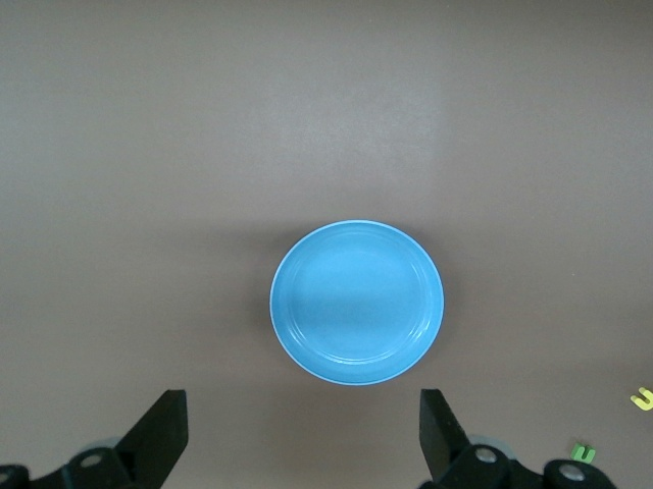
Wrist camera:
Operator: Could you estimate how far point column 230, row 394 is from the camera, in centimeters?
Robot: 50.0 cm.
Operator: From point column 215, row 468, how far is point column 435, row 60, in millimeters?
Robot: 569 mm.
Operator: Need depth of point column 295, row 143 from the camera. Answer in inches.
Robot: 17.4 in.
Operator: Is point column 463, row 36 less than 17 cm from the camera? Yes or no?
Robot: No.
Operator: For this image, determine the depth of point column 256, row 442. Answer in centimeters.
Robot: 51.2 cm.
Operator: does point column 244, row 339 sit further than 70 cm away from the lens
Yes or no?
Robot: No.
